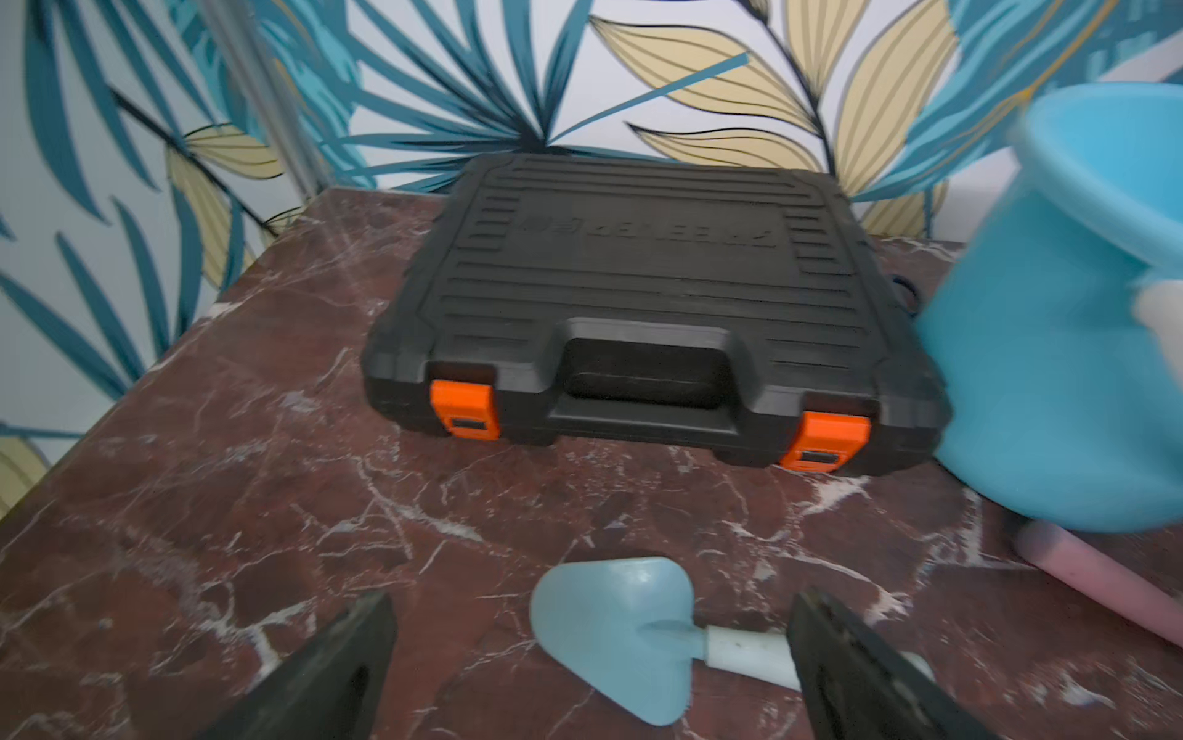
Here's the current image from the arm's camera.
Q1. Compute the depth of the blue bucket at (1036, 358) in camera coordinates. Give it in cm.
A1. 22

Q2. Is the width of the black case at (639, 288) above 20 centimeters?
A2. Yes.

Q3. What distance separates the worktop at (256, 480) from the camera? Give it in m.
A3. 0.29

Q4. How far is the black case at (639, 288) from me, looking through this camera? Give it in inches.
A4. 12

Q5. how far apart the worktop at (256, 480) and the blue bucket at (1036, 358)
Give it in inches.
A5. 19

